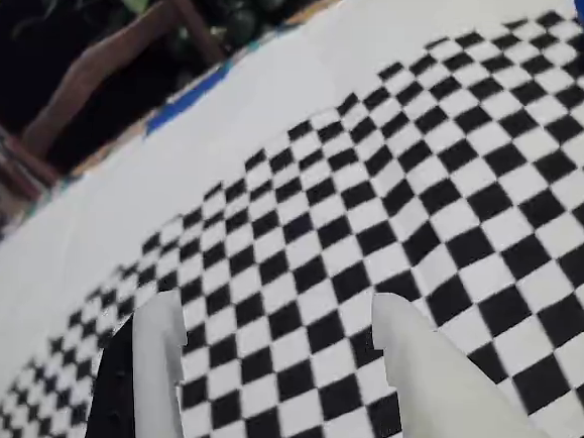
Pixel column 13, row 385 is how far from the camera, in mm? 395 mm
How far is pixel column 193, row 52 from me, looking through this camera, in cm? 99.2 cm
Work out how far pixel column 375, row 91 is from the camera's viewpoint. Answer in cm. 38.4 cm
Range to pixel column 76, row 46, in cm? 96.6 cm
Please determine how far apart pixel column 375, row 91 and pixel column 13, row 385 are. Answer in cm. 38.3 cm
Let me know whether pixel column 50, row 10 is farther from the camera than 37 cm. Yes
